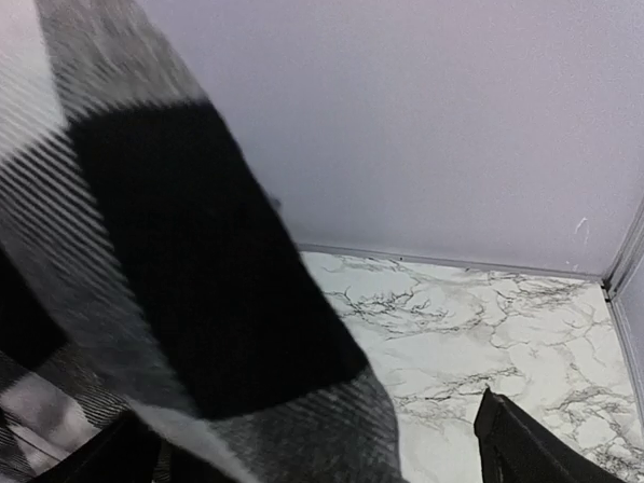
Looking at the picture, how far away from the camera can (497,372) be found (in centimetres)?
39.6

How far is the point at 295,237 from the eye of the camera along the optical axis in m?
0.617

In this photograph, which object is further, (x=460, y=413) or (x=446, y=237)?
(x=446, y=237)

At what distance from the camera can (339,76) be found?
43.5 cm

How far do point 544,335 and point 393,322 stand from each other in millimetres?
212

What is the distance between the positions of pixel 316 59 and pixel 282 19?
0.068 meters

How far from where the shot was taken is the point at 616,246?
18.68 inches

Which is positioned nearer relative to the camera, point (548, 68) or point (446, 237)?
point (548, 68)

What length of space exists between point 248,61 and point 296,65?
0.215 ft

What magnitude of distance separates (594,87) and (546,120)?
82 millimetres

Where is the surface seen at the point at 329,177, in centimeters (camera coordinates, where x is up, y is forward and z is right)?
(9.2, 53.2, 1.1)

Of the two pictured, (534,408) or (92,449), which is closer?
(92,449)

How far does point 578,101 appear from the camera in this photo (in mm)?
371

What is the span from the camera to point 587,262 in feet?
1.672

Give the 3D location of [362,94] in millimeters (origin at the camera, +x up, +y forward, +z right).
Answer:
(186, 444, 53)

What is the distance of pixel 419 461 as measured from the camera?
1.065ft

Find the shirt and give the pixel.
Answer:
[165, 258]

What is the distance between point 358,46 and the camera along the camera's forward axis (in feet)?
1.334
